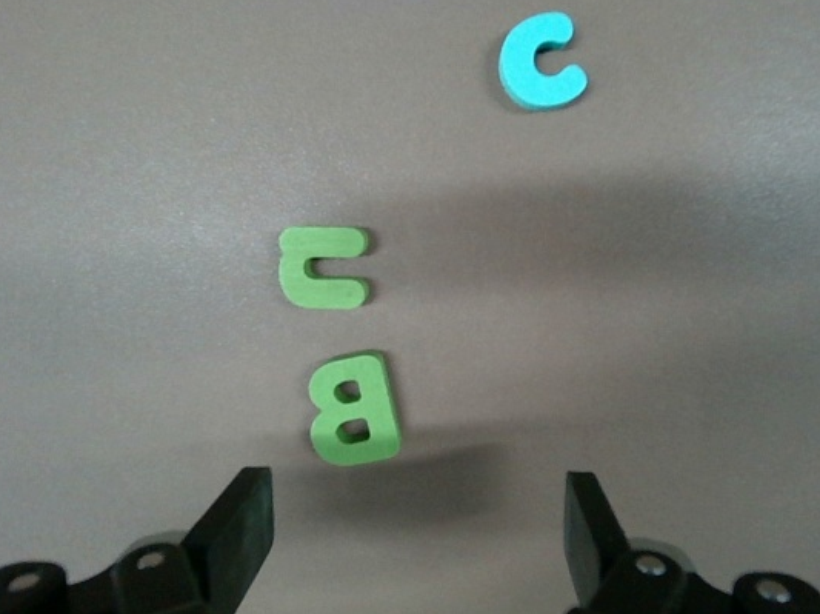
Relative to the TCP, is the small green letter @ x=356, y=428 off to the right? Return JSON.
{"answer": false}
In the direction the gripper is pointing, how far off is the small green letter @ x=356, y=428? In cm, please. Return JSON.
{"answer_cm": 1.6}
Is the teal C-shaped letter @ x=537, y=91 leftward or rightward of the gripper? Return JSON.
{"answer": "right"}
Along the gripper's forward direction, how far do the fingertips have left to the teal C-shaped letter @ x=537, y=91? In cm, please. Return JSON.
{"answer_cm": 0.9}
